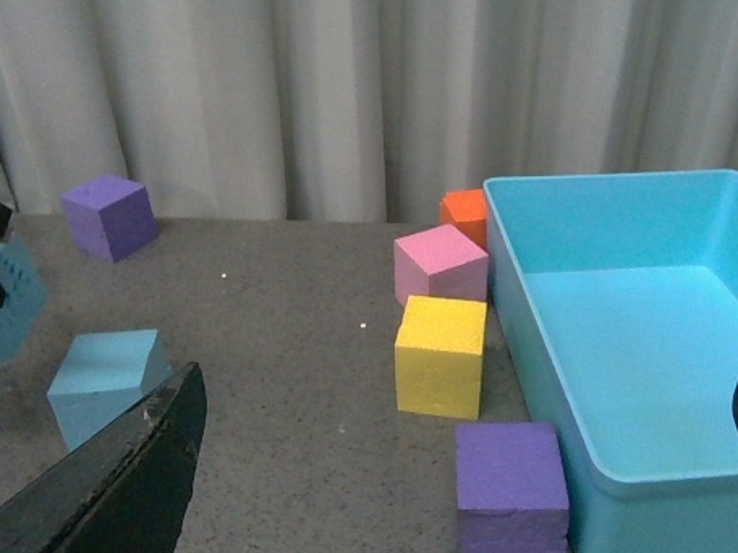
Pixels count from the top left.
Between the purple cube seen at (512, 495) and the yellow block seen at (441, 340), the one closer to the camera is the purple cube.
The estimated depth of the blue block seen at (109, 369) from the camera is 16.3 in.
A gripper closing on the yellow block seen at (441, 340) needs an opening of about 2.3 in.
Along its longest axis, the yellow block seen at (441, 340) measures 3.3 in.
